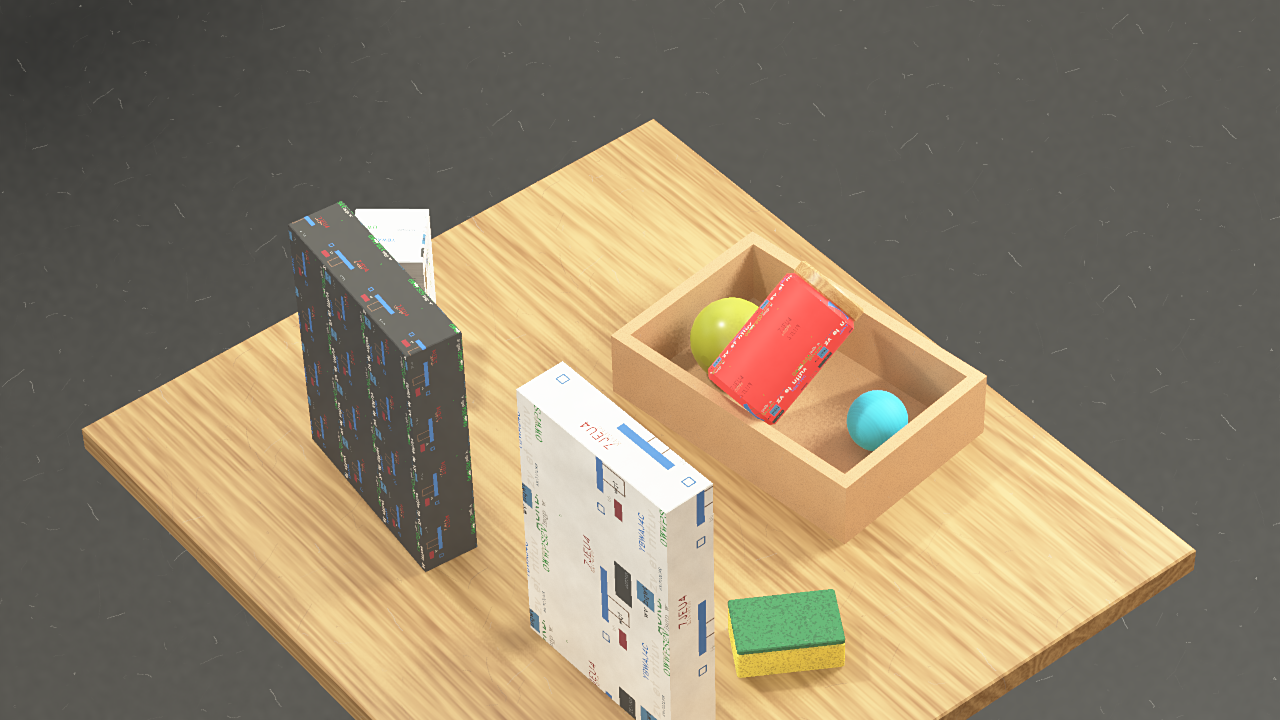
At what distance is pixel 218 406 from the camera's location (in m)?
3.782

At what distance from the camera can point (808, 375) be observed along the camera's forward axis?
3.651m

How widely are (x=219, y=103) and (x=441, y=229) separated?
39.3cm

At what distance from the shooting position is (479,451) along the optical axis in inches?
146.87

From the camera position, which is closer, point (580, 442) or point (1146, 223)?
point (580, 442)

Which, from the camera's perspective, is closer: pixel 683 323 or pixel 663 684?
pixel 663 684

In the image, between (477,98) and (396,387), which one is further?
(477,98)

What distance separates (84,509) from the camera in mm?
4610

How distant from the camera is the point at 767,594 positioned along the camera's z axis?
3591mm

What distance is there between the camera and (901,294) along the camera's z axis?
4845 mm

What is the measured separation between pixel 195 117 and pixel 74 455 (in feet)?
2.047

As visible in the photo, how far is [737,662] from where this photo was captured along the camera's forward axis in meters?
3.504

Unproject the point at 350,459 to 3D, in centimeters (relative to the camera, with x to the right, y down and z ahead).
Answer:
(-27.2, 9.4, 367.2)

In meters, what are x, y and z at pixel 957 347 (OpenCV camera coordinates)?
(0.388, -0.015, 4.775)

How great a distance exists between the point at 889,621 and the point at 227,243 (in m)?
1.612

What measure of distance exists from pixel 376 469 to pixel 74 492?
1.099 meters

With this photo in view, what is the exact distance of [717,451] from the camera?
370.7cm
